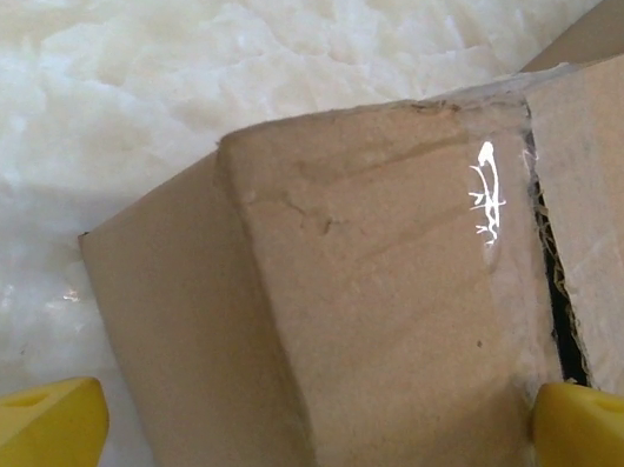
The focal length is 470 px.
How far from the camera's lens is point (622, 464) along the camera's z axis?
0.223 ft

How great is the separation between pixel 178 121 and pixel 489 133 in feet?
0.549

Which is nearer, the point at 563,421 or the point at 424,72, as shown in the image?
the point at 563,421

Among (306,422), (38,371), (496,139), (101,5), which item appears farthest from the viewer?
(101,5)

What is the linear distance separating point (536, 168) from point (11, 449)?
0.108 metres

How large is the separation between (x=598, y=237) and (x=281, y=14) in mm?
210

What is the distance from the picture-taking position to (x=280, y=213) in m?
0.069

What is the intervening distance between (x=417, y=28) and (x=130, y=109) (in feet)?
0.662

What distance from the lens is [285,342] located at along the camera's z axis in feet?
0.226

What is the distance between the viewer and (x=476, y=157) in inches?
3.53

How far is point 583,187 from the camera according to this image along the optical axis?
0.350 feet

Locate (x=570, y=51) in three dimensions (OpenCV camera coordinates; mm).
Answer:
(186, -132, 330)

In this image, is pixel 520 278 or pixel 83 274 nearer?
pixel 520 278

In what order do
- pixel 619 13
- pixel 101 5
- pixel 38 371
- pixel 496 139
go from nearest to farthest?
pixel 496 139 < pixel 38 371 < pixel 101 5 < pixel 619 13

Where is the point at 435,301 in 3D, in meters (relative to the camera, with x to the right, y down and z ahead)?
(0.022, 0.012, 0.083)

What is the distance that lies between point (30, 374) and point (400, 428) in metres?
0.166

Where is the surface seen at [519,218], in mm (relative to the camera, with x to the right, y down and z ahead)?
(43, -3, 96)

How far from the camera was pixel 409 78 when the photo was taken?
0.998 ft

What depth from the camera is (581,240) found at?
10.5 cm

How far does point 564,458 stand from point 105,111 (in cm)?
20.8

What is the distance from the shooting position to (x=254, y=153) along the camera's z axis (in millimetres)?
67

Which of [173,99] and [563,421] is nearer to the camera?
[563,421]

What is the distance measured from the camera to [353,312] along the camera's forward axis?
0.075 meters
